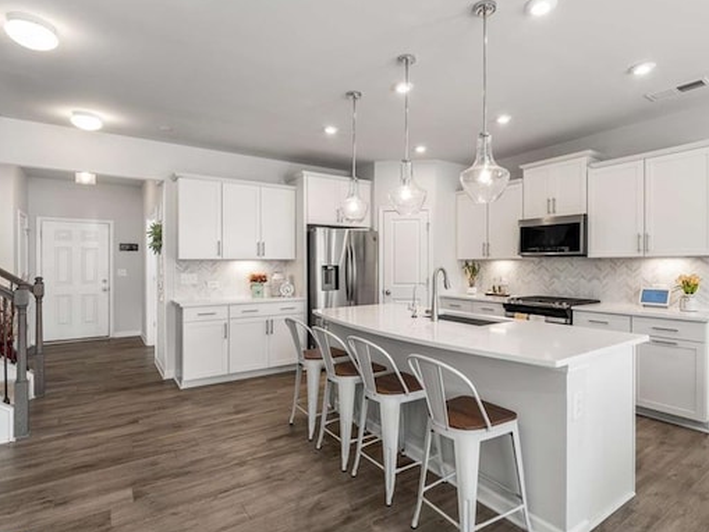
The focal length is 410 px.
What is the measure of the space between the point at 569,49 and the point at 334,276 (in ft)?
11.7

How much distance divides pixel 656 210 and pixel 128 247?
8011 mm

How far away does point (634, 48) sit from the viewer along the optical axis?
254cm

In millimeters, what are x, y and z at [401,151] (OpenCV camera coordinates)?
(610, -1440, 5112)

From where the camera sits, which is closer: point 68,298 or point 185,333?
point 185,333

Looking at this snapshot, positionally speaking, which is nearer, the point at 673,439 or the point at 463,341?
the point at 463,341

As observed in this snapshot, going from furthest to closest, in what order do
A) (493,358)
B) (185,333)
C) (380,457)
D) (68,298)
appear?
(68,298) → (185,333) → (380,457) → (493,358)

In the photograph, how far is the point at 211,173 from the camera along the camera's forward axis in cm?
544

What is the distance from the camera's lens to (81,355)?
6.28 metres

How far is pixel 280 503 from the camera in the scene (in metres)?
2.43

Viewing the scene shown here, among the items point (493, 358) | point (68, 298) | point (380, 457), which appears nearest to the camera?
point (493, 358)

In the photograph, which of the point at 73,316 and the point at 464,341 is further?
the point at 73,316

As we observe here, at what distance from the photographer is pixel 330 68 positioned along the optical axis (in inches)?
119

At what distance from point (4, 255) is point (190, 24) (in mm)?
4523

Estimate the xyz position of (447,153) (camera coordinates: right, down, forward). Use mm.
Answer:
(1239, -1471, 5300)

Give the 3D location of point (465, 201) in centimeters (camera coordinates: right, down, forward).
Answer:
(156, -90, 559)

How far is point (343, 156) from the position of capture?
18.2 ft

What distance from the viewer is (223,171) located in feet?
18.1

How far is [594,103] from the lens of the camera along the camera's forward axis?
3481 mm

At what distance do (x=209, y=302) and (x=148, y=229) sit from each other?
2897mm

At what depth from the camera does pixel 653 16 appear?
219 cm

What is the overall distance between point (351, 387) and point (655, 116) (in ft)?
12.6

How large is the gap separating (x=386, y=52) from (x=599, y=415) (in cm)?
255
